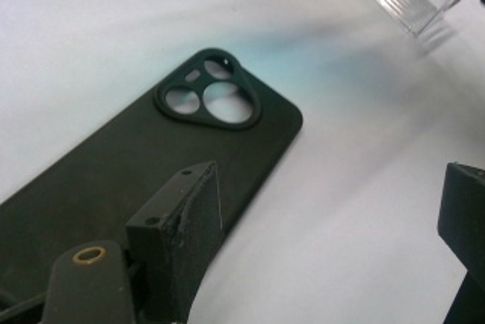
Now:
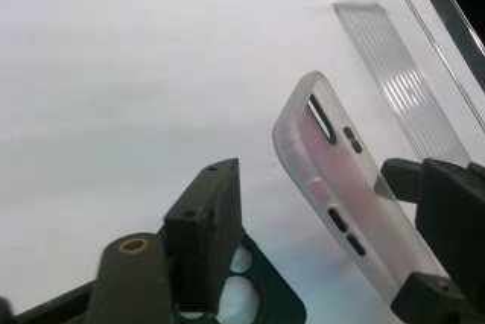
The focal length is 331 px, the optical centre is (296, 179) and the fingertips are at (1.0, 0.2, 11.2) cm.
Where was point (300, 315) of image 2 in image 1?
[295, 115]
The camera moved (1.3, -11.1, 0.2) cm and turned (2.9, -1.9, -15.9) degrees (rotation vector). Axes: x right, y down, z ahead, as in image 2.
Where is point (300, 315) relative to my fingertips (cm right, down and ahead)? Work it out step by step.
Match in image 1: (295, 115)
Lens distortion: small
With the camera's turn undone = (295, 115) rotated by (-2.9, 1.9, 15.9) degrees = (321, 136)
Disparity in y = 136 - 315 = -179 px
Pixels from centre = 136 - 179 = -43 px
Depth = (focal length * move down - pixels from centre * move ahead) / disparity = (331 * (-11.1) - (-43) * 0.2) / (-179) = (-3674.1 - (-8.6)) / (-179) = -3665.5 / (-179) = 20.5 cm
Right of the camera = (x - centre x) * depth / focal length = (300 - 296) * 20.5 / 331 = 0.2 cm
Down from the camera = (y - centre y) * depth / focal length = (315 - 179) * 20.5 / 331 = 8.4 cm
Offset = (right, down, depth) - fingertips = (0.2, 8.4, 20.5) - (1.0, 0.2, 11.2) = (-0.8, 8.2, 9.3) cm
Would closing now pinch that exact spot? no
